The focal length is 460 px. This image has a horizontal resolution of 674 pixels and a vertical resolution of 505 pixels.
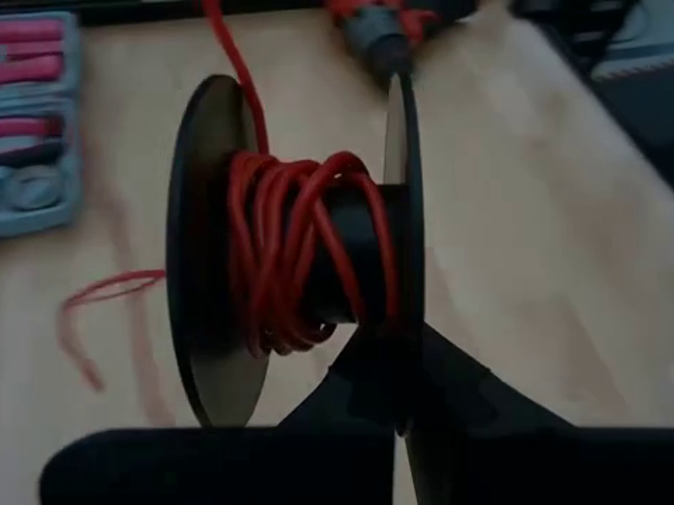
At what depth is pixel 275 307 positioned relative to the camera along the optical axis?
99 mm

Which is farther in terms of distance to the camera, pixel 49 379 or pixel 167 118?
pixel 167 118

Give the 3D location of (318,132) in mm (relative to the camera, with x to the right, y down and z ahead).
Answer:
(-17, -111, 421)

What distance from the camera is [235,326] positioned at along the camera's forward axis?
0.108 metres

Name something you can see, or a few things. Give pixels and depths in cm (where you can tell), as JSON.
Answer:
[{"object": "thin red wire", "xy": [285, 253]}, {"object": "black spool", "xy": [209, 253], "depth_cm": 9.9}, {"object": "loose red stretch", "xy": [128, 279], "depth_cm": 33.1}]

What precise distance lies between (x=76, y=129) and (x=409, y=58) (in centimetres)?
29.8

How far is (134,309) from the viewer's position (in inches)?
12.56

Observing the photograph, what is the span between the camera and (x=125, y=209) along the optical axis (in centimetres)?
36.4

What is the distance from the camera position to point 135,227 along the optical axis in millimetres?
355

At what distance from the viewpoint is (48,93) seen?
0.397 m

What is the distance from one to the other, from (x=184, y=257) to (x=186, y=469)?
2.34 inches

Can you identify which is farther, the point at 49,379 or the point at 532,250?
the point at 532,250

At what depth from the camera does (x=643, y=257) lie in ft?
1.190

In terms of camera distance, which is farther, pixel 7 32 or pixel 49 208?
pixel 7 32

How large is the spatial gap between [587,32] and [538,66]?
23.8cm

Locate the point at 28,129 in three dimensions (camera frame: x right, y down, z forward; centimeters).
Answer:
(-24.9, -9.9, 37.7)

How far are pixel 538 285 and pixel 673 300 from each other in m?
0.109

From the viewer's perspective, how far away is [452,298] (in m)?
0.334
